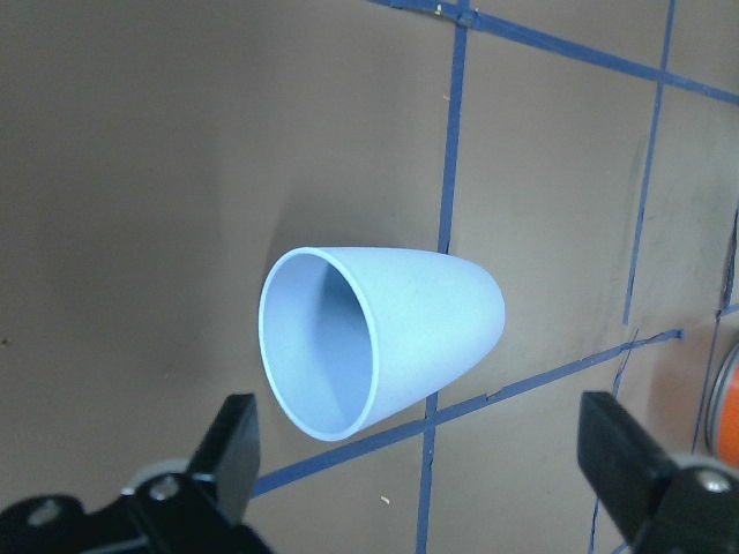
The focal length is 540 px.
**depth of the cup at pixel (417, 329)
(Unit: m) Number only.**
0.208

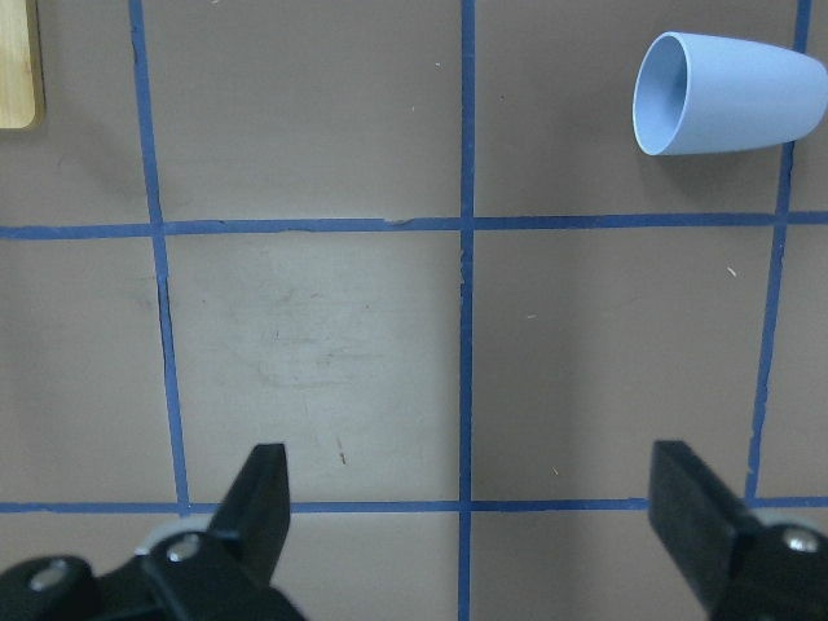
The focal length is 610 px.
**depth of the cup
(Unit: m) Number only.**
0.374

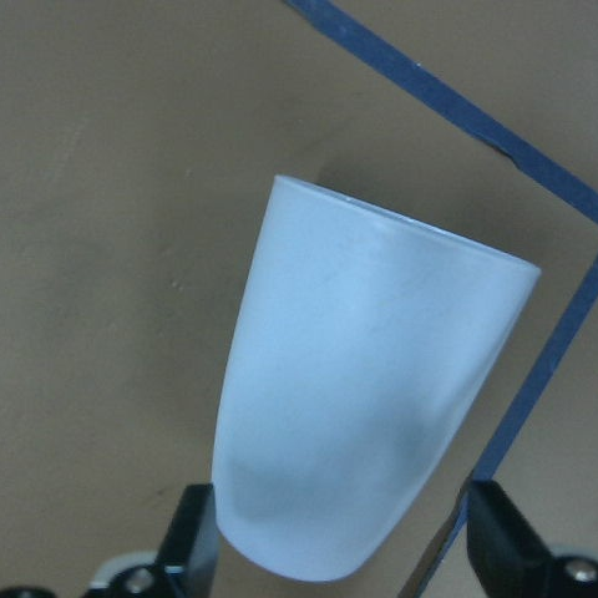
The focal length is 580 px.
**depth of the cup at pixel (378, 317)
(Unit: m) Number only.**
0.154

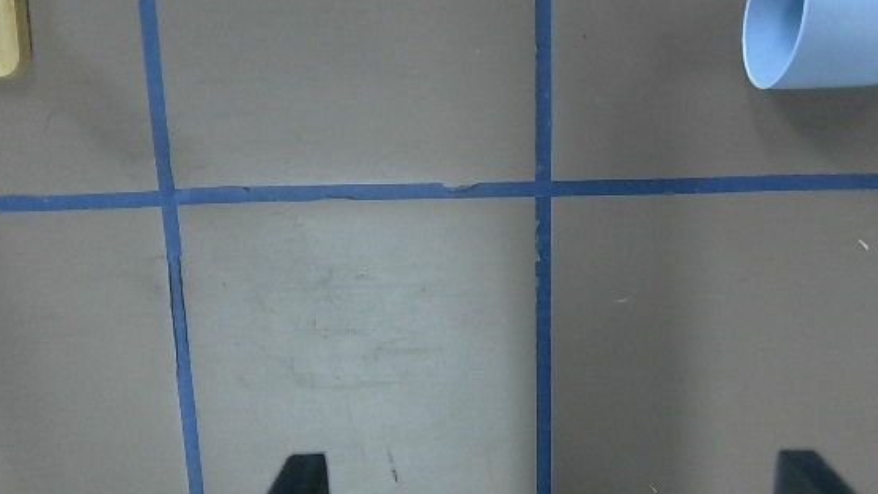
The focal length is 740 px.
**depth of the cup
(Unit: m) Number only.**
0.378

